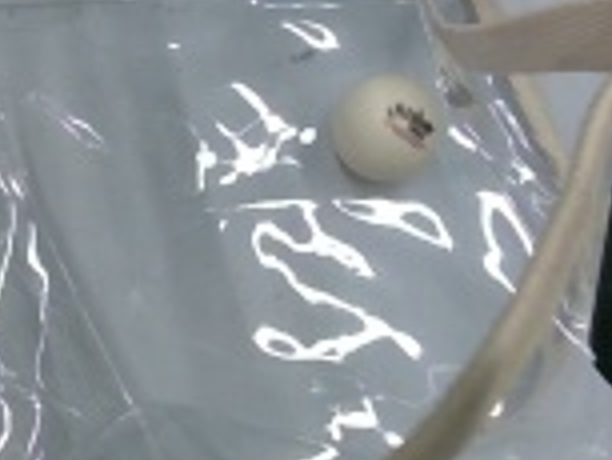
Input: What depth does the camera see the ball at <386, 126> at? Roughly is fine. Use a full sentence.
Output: By my estimate, the ball at <386, 126> is 36 cm from the camera.
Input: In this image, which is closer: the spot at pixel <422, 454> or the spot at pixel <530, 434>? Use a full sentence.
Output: When the spot at pixel <422, 454> and the spot at pixel <530, 434> are compared by distance to the camera, the closer is the spot at pixel <422, 454>.
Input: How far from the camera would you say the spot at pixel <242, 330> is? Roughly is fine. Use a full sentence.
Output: The distance from the camera to the spot at pixel <242, 330> is 31 cm.
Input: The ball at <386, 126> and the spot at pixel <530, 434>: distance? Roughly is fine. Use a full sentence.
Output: The vector from the ball at <386, 126> to the spot at pixel <530, 434> has a length of 13 cm.
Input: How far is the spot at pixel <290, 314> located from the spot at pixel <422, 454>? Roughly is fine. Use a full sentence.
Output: The spot at pixel <290, 314> and the spot at pixel <422, 454> sit about 20 cm from each other.
